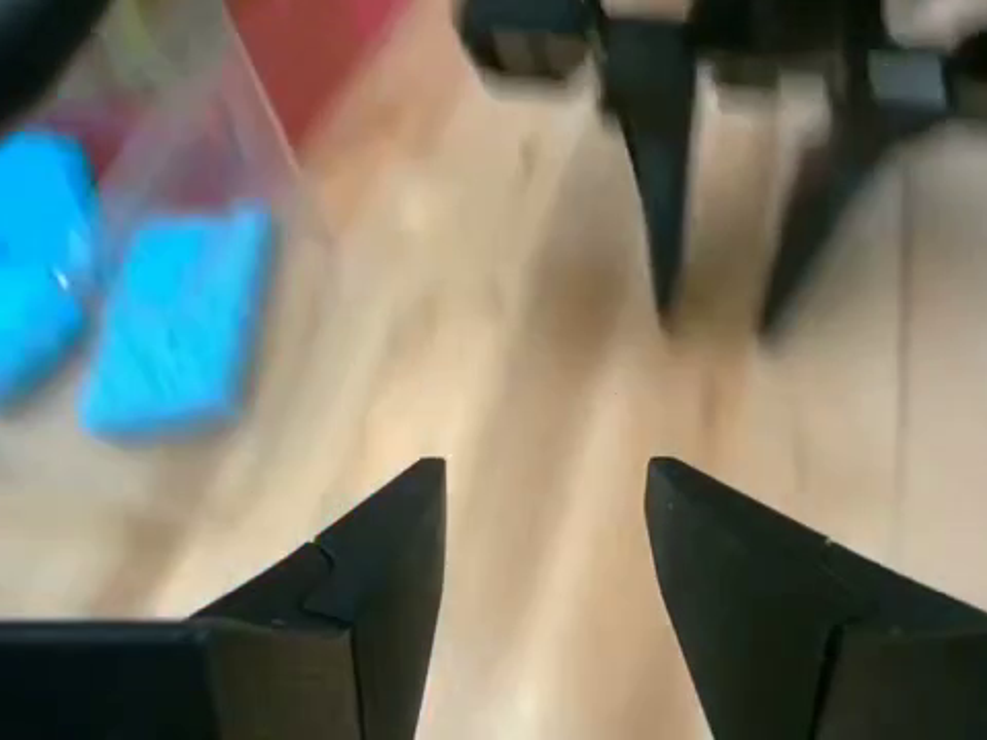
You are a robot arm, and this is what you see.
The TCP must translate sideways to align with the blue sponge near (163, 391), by 14 centimetres to the left.
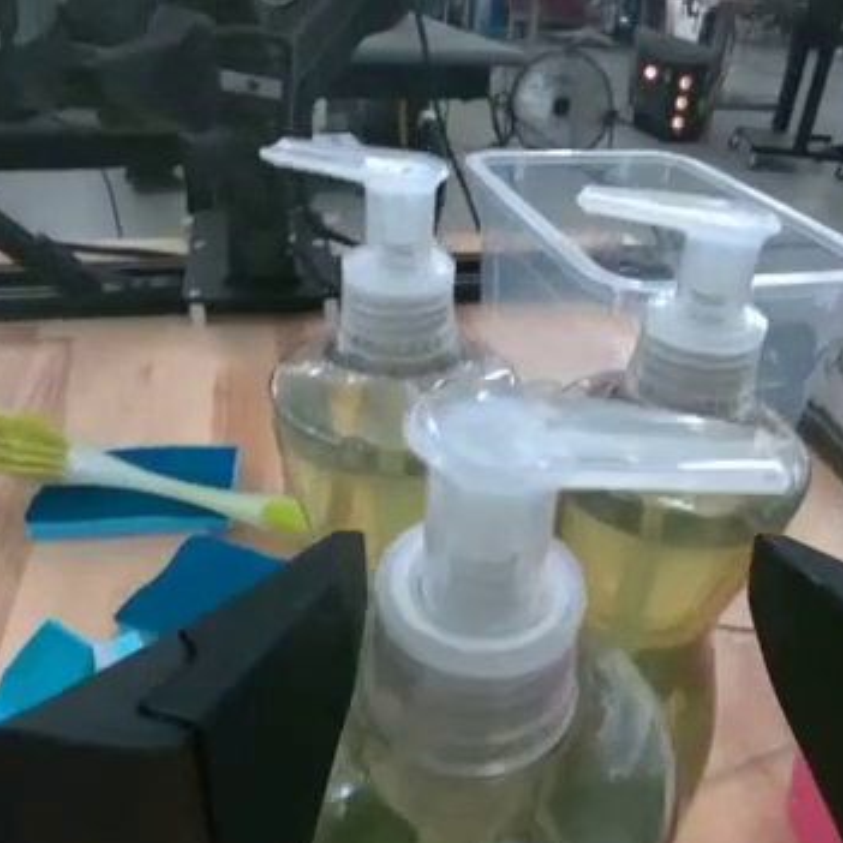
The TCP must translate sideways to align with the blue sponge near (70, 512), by 22 centimetres to the left.
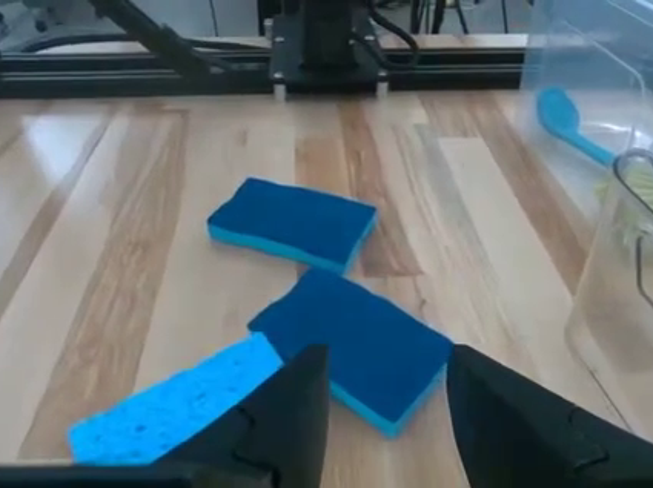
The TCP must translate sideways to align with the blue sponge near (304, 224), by 4 centimetres to the left.
